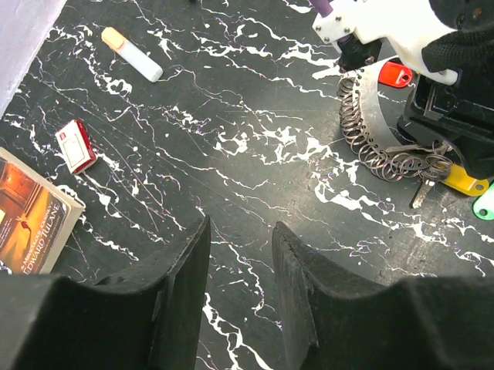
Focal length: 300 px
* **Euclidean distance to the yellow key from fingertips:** 26 cm
